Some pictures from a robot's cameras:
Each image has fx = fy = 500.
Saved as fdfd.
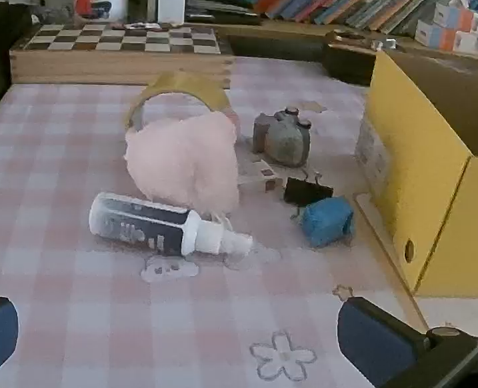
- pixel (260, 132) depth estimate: 48.5 centimetres
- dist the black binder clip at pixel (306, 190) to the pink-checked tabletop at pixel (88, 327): 22.0 centimetres
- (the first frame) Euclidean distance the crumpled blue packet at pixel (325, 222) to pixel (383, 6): 61.4 centimetres
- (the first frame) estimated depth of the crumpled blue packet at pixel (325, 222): 38.1 centimetres
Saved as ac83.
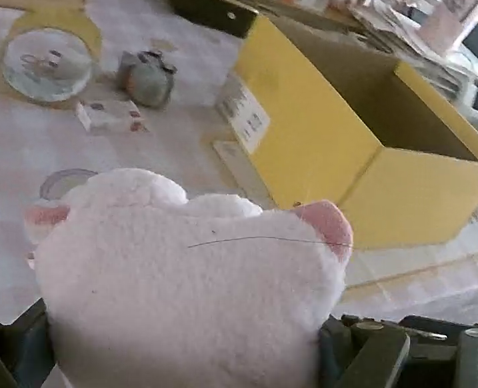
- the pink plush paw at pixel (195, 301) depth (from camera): 11.0 centimetres
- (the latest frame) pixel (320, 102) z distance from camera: 41.2 centimetres
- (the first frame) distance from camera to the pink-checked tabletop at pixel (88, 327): 29.1 centimetres
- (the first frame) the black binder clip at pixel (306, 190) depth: 42.7 centimetres
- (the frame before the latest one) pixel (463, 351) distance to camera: 8.7 centimetres
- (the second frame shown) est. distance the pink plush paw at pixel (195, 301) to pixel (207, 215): 2.5 centimetres
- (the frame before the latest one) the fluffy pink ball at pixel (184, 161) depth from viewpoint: 36.1 centimetres
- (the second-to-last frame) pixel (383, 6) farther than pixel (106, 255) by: 48.8 centimetres
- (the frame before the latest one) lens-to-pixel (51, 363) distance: 26.3 centimetres
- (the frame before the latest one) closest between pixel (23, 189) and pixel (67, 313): pixel (67, 313)
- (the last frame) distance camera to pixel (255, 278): 11.3 centimetres
